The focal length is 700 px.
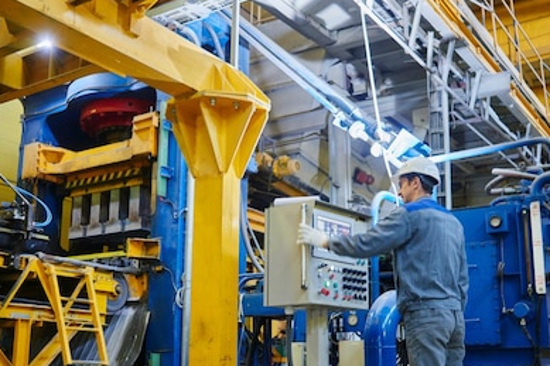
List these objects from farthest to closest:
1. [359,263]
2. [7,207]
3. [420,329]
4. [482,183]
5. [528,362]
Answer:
[482,183], [7,207], [528,362], [359,263], [420,329]

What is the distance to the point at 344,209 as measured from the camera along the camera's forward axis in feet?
14.7

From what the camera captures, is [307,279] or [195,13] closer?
[307,279]

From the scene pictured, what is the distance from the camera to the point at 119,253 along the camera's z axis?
25.2 feet

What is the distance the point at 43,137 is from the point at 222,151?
17.1 ft

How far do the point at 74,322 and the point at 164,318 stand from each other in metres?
0.91

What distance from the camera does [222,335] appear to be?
4.35 metres

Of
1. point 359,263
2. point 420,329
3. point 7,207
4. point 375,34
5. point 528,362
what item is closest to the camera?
point 420,329

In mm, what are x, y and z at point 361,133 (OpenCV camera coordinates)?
(1074, -612, 8789)

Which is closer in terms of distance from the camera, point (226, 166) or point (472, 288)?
point (226, 166)

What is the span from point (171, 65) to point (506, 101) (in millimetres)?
6637

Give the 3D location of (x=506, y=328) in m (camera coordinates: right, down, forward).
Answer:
(1.95, 1.22, 5.82)

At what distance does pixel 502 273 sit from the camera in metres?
5.89

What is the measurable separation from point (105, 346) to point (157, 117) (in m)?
2.53

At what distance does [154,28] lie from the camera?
4.36m

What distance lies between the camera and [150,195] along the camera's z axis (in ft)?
26.5

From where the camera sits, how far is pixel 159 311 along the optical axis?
7.42 m

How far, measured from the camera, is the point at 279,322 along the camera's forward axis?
379 inches

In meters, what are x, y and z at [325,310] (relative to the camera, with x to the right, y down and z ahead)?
(0.31, 0.78, 4.27)

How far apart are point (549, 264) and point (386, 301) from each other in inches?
61.2

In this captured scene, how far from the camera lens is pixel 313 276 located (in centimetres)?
409

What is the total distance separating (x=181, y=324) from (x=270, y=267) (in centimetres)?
336

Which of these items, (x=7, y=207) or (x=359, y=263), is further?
(x=7, y=207)
